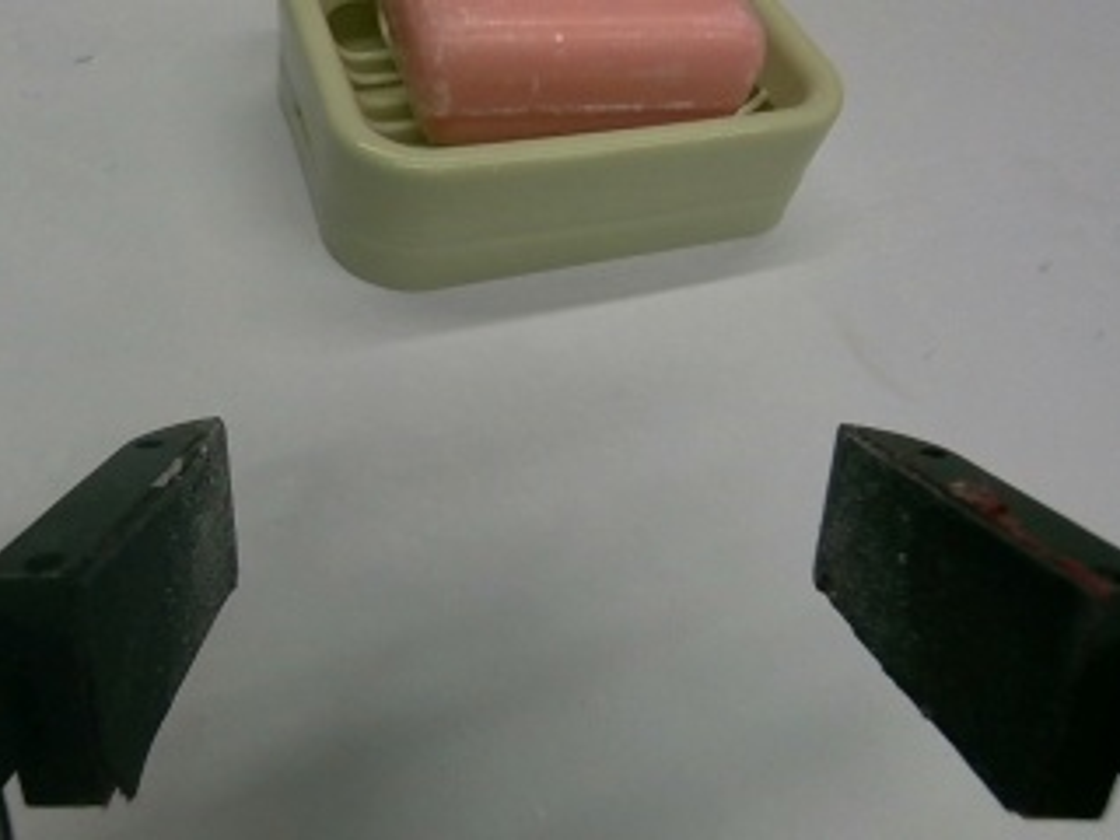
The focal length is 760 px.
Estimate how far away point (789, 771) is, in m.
0.13
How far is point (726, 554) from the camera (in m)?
0.15
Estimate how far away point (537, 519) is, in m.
0.15
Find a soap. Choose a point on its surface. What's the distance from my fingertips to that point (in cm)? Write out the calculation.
Where the fingertips would meet: at (516, 470), depth ≈ 11.4 cm
Soap: at (575, 57), depth ≈ 15.4 cm
Forward = object depth - fingertip depth = 15.4 - 11.4 = 4.0 cm
Right of the fingertips ≈ 1.6 cm
Down from the fingertips ≈ -8.1 cm
Total distance = sqrt(forward^2 + right^2 + down^2) = sqrt(4.0^2 + 1.6^2 + (-8.1)^2) = 9.2 cm
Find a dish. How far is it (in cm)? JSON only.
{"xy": [568, 197], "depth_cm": 16.1}
